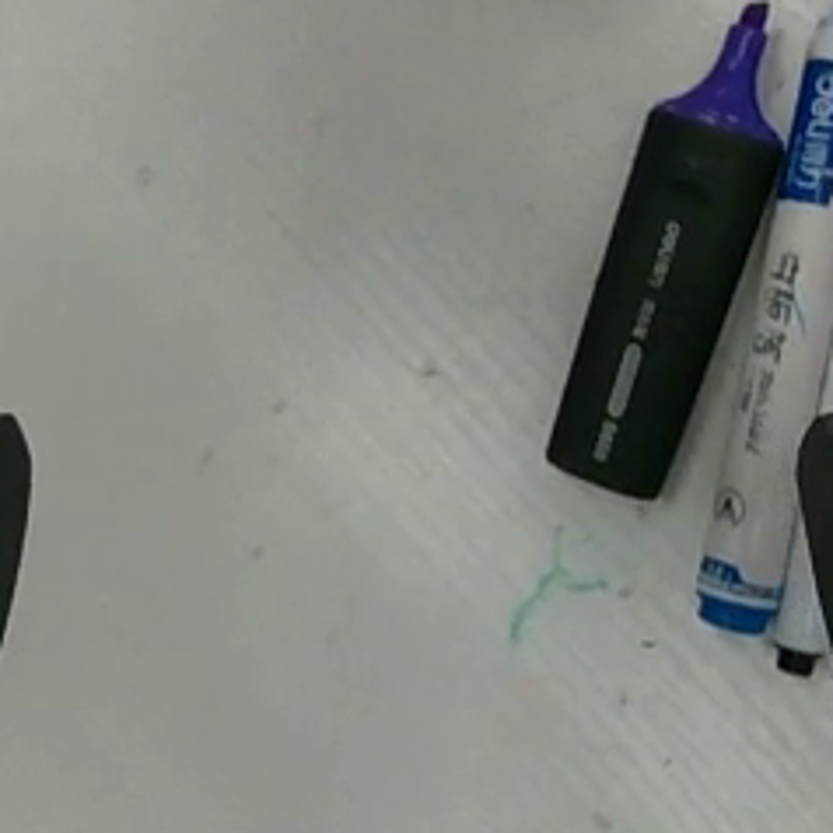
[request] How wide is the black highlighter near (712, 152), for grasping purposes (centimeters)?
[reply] Probably around 2.5 centimeters.
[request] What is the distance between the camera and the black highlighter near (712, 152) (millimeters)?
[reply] Depth: 261 millimeters.
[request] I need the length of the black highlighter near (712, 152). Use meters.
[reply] That's around 0.098 meters.
